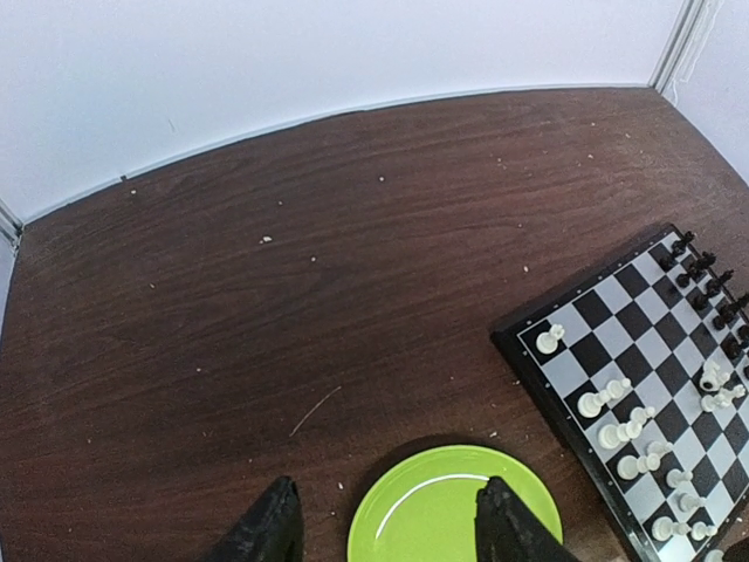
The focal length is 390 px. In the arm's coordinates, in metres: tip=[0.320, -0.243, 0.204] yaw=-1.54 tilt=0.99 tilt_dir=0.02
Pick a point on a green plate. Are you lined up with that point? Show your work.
Green plate: pixel (414, 518)
Going straight down, the gripper lands at: (382, 507)
Offset right in the image ≈ 0.023 m
Offset up in the image ≈ -0.008 m
Image right, in the arm's axes = (cos(yaw), sin(yaw)) = (cos(-1.54), sin(-1.54)) = (0.031, -1.000)
Image up, in the arm's axes = (-sin(yaw), cos(yaw)) = (1.000, 0.031)
Move = offset right × image right + offset up × image up = 0.023 × (0.031, -1.000) + (-0.008) × (1.000, 0.031) = (-0.007, -0.023) m
Goal = tip + move = (0.320, -0.243) + (-0.007, -0.023) = (0.313, -0.266) m
Distance to move = √((-0.007)² + (-0.023)²) = 0.024 m
Lined up (within 0.02 m)? 0.024 ≥ 0.02, so no
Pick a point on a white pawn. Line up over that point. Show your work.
White pawn: pixel (547, 342)
Going straight down, the gripper lands at: (382, 507)
Offset right in the image ≈ 0.132 m
Offset up in the image ≈ 0.122 m
Image right, in the arm's axes = (cos(yaw), sin(yaw)) = (cos(-1.54), sin(-1.54)) = (0.031, -1.000)
Image up, in the arm's axes = (-sin(yaw), cos(yaw)) = (1.000, 0.031)
Move = offset right × image right + offset up × image up = 0.132 × (0.031, -1.000) + 0.122 × (1.000, 0.031) = (0.126, -0.128) m
Goal = tip + move = (0.320, -0.243) + (0.126, -0.128) = (0.446, -0.371) m
Distance to move = √(0.126² + (-0.128)²) = 0.180 m
Lined up already (within 0.02 m)? 0.180 ≥ 0.02, so no
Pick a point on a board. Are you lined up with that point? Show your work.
Board: pixel (633, 327)
Going straight down, the gripper lands at: (382, 507)
Offset right in the image ≈ 0.226 m
Offset up in the image ≈ 0.135 m
Image right, in the arm's axes = (cos(yaw), sin(yaw)) = (cos(-1.54), sin(-1.54)) = (0.031, -1.000)
Image up, in the arm's axes = (-sin(yaw), cos(yaw)) = (1.000, 0.031)
Move = offset right × image right + offset up × image up = 0.226 × (0.031, -1.000) + 0.135 × (1.000, 0.031) = (0.142, -0.222) m
Goal = tip + move = (0.320, -0.243) + (0.142, -0.222) = (0.462, -0.465) m
Distance to move = √(0.142² + (-0.222)²) = 0.264 m
Lined up (within 0.02 m)? 0.264 ≥ 0.02, so no
